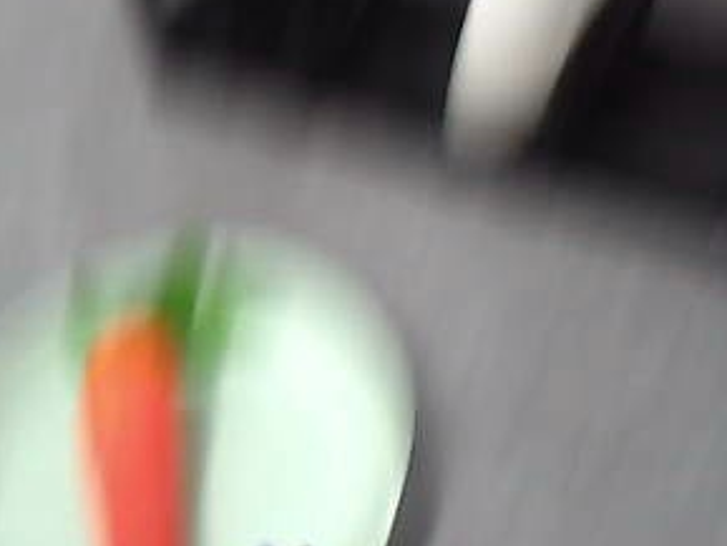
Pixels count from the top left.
(1) The surface at (x=667, y=230): less than 90 cm from camera?
Solution: Yes.
(2) Quick one: depth of the surface at (x=127, y=119)? Roughly is fine.
Solution: The range from the camera to the surface at (x=127, y=119) is 62 cm.
(3) Is the surface at (x=217, y=514) set back farther from the camera than the surface at (x=335, y=235)?
Solution: No.
(4) Give me the range from the camera to the surface at (x=615, y=13). Roughly is fine.
Solution: The photo places the surface at (x=615, y=13) at a depth of 50 cm.
(5) depth from camera for the surface at (x=438, y=111)
Roughly is fine.
Solution: Along the camera's viewing axis, the surface at (x=438, y=111) is 55 cm out.
(6) How far is it from the surface at (x=217, y=514) over to the surface at (x=667, y=230)? Roughly is fine.
Solution: From the surface at (x=217, y=514) to the surface at (x=667, y=230) it is 23 cm.
(7) How far off is the surface at (x=396, y=205) from whoever took this picture? Roughly is fine.
Solution: The camera's distance to the surface at (x=396, y=205) comes out to 55 cm.
